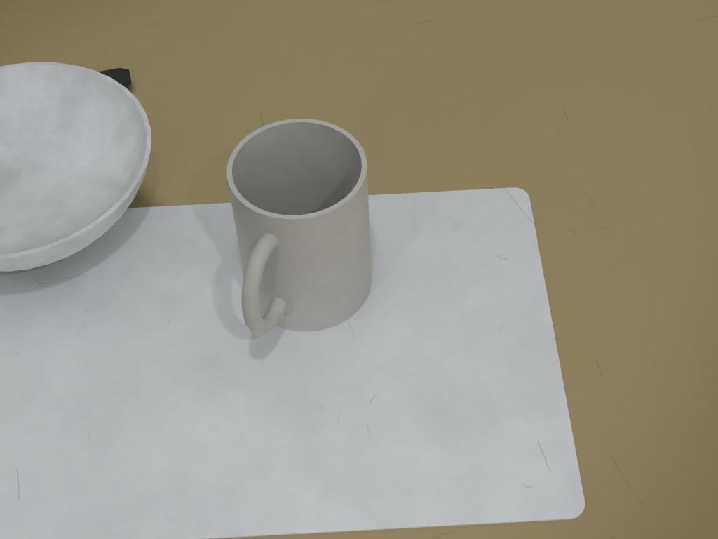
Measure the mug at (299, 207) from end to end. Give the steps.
Real span ≈ 12.8 cm
Endpoints: (292, 119), (309, 330)
Apparent span = sqrt((309 - 292)^2 + (330 - 119)^2) = 212 px
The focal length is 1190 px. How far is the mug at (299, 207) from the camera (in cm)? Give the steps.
Depth = focal length * real span / apparent span = 1190 * 12.8 / 212 = 71.8 cm
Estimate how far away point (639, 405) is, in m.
0.687
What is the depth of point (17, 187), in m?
0.808
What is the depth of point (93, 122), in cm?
81.8
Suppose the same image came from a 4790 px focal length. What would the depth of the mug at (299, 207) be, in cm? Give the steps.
Depth = focal length * real span / apparent span = 4790 * 12.8 / 212 = 289.2 cm
